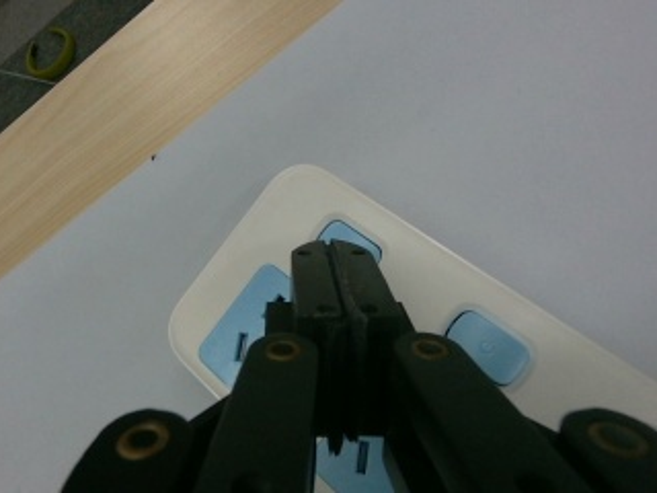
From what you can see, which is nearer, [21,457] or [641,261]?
[641,261]

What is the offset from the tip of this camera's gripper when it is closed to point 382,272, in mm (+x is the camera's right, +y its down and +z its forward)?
(14, -1, 6)

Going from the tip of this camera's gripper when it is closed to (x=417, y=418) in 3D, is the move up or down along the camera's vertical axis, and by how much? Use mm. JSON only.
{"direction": "down", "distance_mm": 17}

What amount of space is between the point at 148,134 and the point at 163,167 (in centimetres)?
4.5

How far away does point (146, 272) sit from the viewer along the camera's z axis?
16.8cm

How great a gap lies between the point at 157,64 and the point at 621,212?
21.2 centimetres

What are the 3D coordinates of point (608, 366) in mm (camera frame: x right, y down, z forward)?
(62, 27, 104)

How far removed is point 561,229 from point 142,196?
153mm

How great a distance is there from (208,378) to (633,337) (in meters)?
0.12

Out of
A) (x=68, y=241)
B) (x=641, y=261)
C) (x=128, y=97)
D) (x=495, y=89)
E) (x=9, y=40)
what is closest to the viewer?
(x=641, y=261)

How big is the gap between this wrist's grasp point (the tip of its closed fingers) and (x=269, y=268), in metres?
0.02

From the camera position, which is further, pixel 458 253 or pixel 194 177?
pixel 194 177

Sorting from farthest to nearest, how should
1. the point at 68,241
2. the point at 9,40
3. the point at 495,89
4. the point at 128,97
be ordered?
the point at 9,40, the point at 128,97, the point at 68,241, the point at 495,89

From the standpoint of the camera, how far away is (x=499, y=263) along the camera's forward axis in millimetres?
143

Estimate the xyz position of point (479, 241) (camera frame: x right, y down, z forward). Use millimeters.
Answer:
(47, -2, 145)

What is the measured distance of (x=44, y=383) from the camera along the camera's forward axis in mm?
166

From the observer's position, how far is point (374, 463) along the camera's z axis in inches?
3.93

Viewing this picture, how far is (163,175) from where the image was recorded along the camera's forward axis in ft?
0.58

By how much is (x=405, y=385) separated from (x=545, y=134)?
11.4 cm

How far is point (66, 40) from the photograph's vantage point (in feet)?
3.67

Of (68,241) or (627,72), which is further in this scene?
(68,241)

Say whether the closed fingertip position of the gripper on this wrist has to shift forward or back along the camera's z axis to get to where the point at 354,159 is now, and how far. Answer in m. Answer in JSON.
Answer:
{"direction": "forward", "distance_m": 0.048}

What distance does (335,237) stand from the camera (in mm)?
125

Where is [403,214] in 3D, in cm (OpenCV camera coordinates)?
(2.5, -1.1, 15.3)

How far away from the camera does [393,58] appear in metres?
0.17

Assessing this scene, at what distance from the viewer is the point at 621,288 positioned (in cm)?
13.4

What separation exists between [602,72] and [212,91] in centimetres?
15.7
